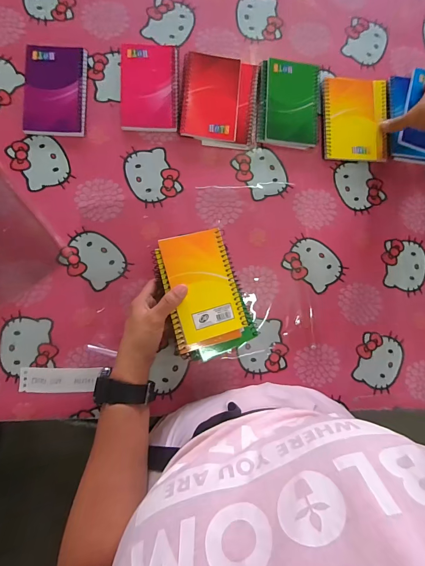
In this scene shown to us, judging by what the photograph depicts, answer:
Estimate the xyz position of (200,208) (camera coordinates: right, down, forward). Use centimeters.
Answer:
(-1.8, -11.0, 44.9)

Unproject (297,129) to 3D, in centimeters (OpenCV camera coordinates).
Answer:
(13.0, -23.5, 46.3)

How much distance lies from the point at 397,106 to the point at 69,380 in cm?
63.7

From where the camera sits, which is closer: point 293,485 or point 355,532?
point 355,532

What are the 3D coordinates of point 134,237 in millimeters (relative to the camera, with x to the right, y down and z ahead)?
(-111, -65, 435)

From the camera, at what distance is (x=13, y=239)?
0.416 metres

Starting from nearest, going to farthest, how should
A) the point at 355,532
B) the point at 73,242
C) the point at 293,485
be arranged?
the point at 355,532, the point at 293,485, the point at 73,242

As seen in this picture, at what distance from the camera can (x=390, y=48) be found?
50.2cm

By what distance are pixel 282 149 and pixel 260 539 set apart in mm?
462

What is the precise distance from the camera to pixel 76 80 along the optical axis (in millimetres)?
438

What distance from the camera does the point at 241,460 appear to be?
223 millimetres

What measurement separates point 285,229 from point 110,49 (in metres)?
0.377

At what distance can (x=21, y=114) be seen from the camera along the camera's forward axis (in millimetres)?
432

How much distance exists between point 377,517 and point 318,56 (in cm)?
59.3

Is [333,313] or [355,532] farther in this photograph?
[333,313]

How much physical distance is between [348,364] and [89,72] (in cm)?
57.5

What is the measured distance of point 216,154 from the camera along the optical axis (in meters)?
0.457

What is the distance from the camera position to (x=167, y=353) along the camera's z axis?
1.401ft

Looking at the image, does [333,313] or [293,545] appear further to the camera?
[333,313]

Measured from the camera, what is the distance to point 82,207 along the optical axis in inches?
16.90

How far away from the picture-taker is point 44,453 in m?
1.383

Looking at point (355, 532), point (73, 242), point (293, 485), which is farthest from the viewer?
point (73, 242)

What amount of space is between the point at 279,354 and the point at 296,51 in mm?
476
